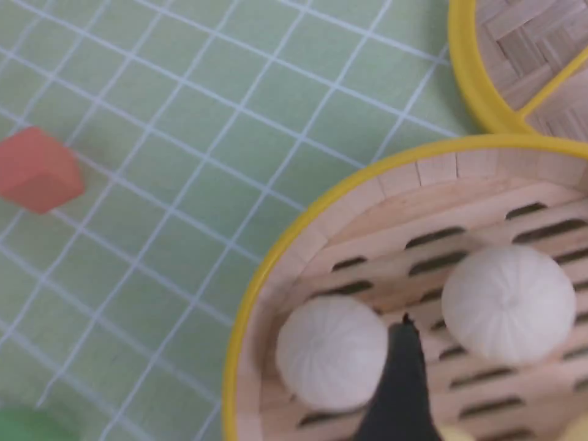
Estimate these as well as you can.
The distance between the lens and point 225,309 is 34 cm.
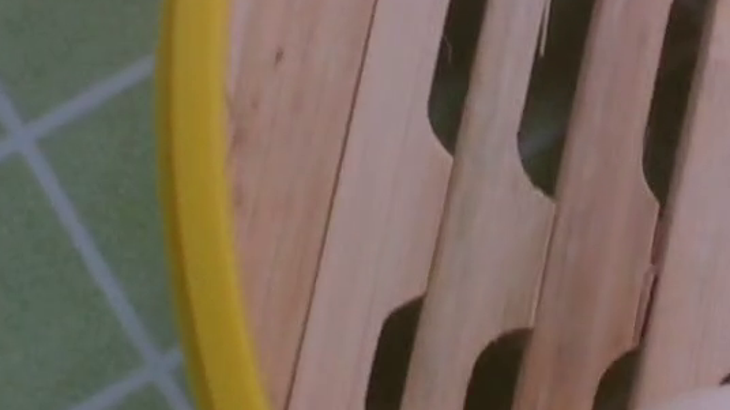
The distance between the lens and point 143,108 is 18 cm.
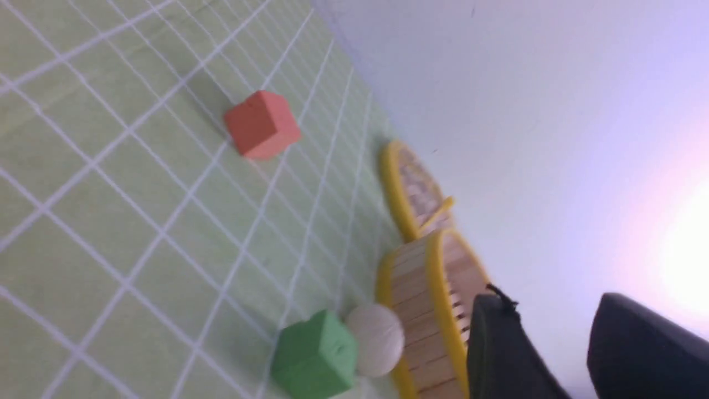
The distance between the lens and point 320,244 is 40 cm.
